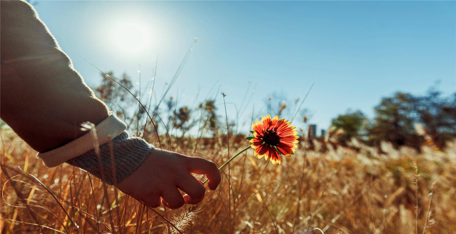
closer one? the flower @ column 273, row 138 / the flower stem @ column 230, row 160 the flower stem
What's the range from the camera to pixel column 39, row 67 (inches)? 10.9 in
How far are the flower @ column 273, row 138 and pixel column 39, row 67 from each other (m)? 0.262 m
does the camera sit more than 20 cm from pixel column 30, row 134 yes
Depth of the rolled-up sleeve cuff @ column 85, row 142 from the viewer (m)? 0.280 m
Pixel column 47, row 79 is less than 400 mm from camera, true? yes
